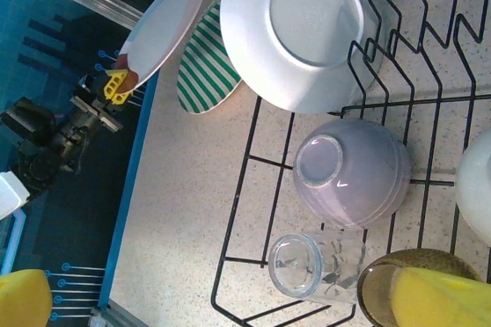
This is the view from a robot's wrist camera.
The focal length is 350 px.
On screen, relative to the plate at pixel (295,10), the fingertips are lower.
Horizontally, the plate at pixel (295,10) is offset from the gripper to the right.
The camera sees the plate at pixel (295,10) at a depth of 35.6 cm.
